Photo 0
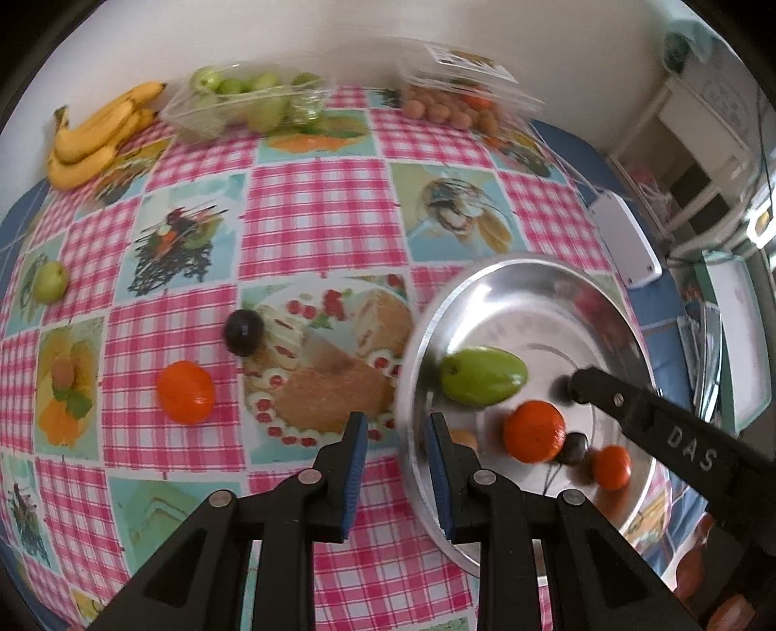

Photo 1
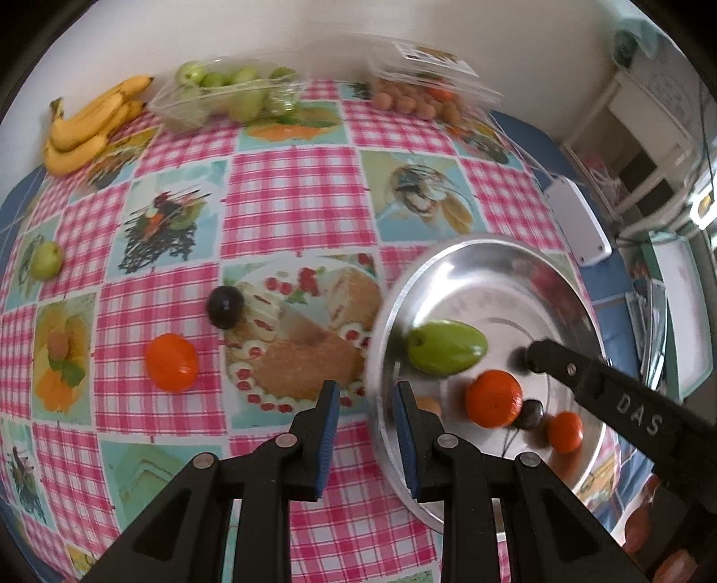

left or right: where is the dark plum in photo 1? Left
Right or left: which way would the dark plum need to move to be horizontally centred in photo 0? Right
